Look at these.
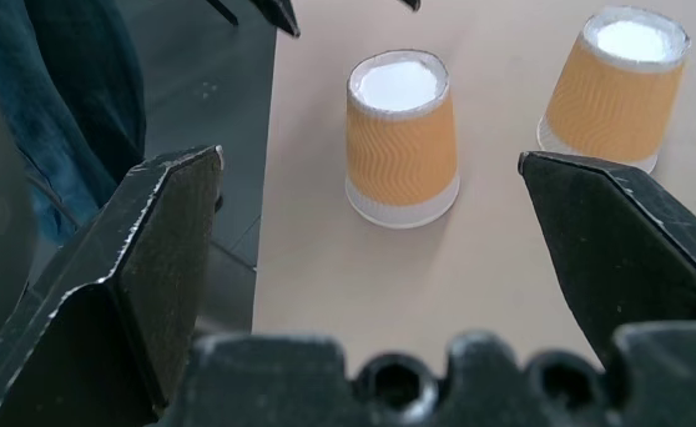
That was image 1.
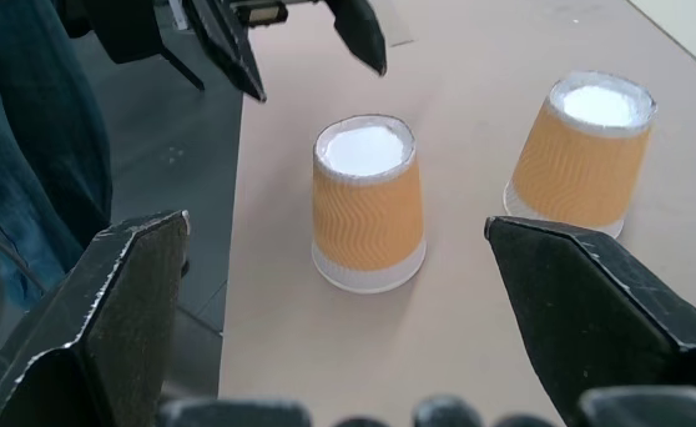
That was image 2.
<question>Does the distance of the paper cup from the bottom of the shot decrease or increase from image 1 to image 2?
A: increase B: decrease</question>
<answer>B</answer>
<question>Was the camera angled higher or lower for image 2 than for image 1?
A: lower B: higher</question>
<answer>B</answer>
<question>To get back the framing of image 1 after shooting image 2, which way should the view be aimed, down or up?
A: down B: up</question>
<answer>A</answer>
